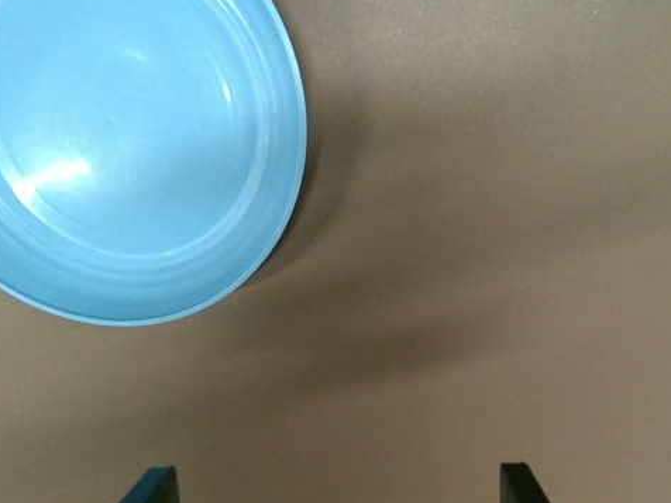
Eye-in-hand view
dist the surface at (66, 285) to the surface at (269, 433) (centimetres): 14
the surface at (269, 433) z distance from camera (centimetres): 32
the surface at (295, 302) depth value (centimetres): 29
